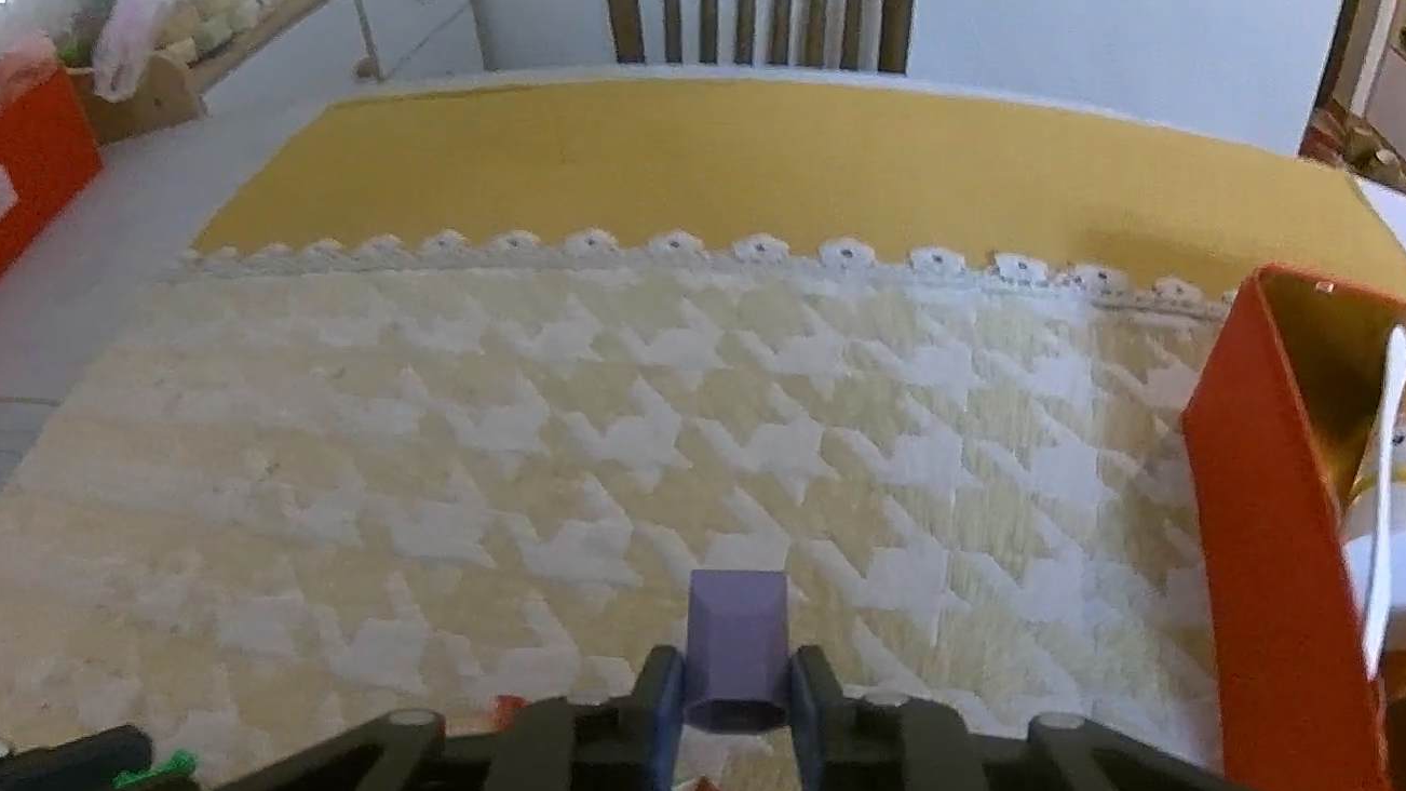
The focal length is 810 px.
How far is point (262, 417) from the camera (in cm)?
27.2
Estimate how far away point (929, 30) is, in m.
0.982
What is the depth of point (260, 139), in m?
0.449
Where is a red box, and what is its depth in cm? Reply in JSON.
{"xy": [1282, 410], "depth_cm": 17.8}
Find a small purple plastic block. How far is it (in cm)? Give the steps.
Position in the image: (735, 629)
Endpoints: (737, 571), (737, 732)
Span in pixels = 732 - 571 = 161 px
Real span ~ 2.9 cm
Depth = focal length * real span / span in pixels = 810 * 2.9 / 161 = 14.6 cm
